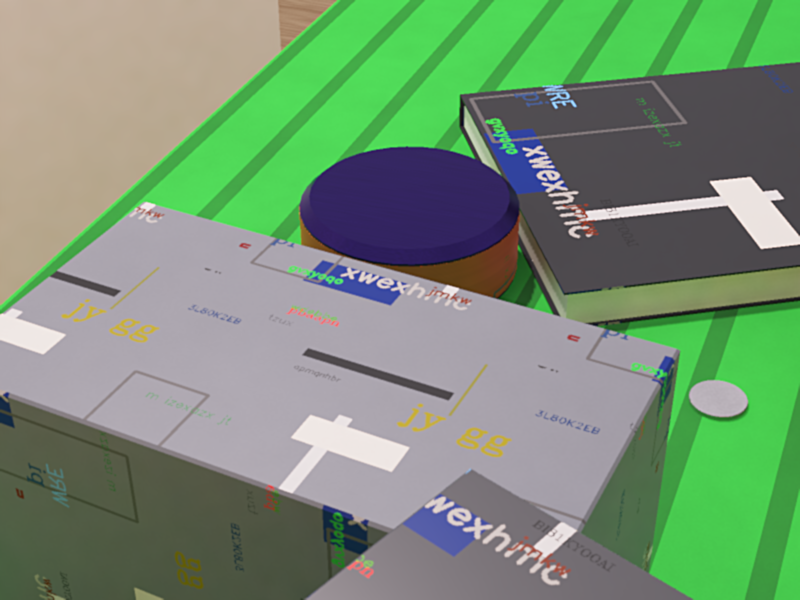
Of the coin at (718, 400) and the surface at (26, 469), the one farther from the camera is the coin at (718, 400).
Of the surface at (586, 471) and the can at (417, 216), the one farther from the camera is the can at (417, 216).
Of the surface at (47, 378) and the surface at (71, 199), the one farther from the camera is the surface at (71, 199).
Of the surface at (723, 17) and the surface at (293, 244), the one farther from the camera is the surface at (723, 17).
